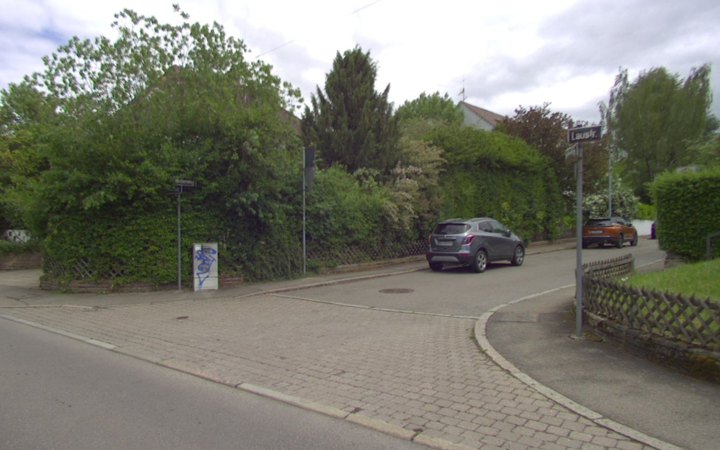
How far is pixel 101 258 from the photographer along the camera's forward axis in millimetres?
11814

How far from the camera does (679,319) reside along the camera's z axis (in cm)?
578

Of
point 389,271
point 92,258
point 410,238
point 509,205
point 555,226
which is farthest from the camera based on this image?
point 555,226

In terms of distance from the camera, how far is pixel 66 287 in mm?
11923

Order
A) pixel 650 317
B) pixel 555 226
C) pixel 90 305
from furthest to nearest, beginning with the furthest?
1. pixel 555 226
2. pixel 90 305
3. pixel 650 317

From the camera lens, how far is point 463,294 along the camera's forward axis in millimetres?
11305

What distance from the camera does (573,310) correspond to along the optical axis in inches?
324

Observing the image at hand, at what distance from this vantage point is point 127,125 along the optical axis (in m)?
11.1

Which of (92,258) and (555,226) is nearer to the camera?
(92,258)

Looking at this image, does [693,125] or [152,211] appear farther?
[693,125]

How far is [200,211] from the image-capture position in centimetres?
1234

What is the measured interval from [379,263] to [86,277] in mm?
9193

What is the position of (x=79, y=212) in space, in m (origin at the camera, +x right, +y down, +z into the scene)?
(-7.10, -0.32, 11.86)

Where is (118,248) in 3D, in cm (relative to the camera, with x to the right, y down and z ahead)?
(-596, 56, 1167)

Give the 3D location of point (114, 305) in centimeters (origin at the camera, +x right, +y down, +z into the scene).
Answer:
(-543, 173, 1043)

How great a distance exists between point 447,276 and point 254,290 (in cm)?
582

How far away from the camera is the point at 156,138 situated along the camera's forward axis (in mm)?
11698

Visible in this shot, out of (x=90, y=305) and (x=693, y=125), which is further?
(x=693, y=125)

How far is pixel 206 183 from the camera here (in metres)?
12.0

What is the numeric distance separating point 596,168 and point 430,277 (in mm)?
19015

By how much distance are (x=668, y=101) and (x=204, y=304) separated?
157ft

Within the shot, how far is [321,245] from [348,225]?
1217 mm

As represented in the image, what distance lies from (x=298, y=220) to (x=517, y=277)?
638 cm
